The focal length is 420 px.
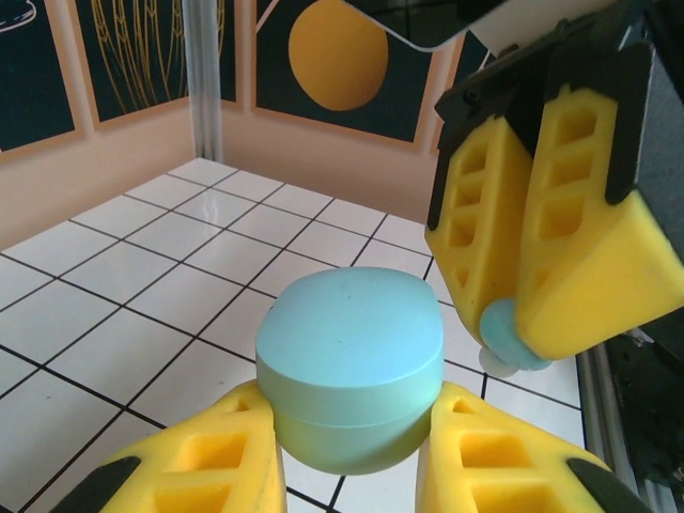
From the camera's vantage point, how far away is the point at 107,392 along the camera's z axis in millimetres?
385

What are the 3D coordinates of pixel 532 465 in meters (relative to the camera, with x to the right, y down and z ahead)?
(0.028, 0.030, 0.060)

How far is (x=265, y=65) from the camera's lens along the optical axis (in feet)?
2.472

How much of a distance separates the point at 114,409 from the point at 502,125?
391 mm

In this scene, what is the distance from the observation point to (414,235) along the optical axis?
68.6cm

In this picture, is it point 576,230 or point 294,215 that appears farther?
point 294,215

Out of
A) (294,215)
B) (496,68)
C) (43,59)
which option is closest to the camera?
(496,68)

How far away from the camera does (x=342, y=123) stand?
29.72 inches

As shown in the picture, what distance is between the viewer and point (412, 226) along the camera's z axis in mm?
713

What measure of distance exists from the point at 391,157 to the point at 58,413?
23.75 inches

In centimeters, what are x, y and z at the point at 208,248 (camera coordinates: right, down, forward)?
(-18.2, -1.5, 58.8)

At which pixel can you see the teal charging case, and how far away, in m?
[352,369], 0.073 m

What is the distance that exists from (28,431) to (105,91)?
484mm

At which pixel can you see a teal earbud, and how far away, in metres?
[501,332], 0.104 metres

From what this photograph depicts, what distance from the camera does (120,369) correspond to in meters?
0.407

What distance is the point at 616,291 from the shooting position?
0.093 metres

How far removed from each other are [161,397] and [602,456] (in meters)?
0.412

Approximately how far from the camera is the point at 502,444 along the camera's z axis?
68mm

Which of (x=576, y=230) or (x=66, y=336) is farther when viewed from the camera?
(x=66, y=336)
